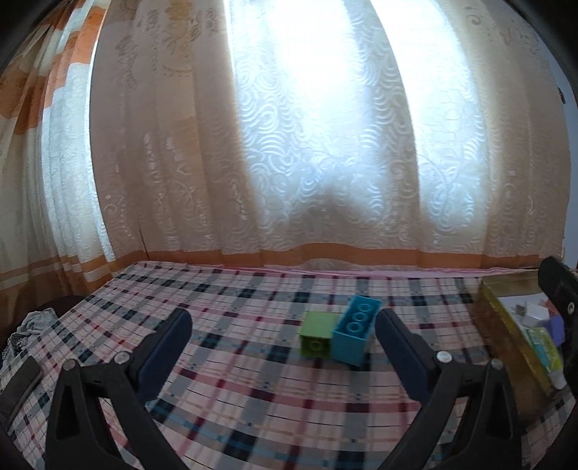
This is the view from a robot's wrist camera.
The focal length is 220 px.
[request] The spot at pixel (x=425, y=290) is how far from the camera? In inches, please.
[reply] about 10.8 in
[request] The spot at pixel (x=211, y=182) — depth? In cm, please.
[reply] about 34.8 cm
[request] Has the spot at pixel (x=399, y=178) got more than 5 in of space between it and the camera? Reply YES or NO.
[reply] YES
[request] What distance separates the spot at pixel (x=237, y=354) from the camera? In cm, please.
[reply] about 21.4 cm
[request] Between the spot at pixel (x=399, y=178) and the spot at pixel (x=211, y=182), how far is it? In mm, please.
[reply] about 298 mm
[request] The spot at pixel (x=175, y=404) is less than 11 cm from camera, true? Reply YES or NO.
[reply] NO
